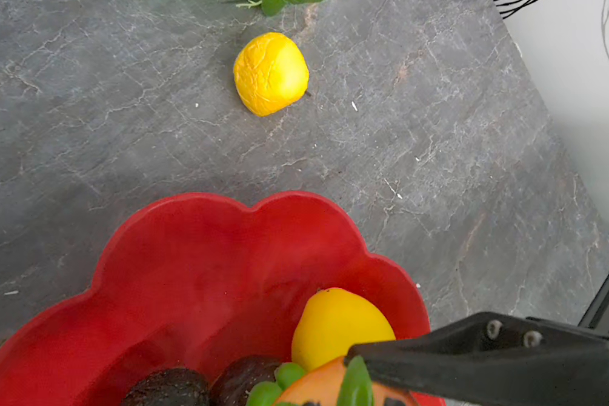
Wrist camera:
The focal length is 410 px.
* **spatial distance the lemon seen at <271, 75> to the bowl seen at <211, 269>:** 5.1 inches.
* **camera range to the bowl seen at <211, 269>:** 9.8 inches.
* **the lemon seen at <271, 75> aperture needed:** 2.1 inches.
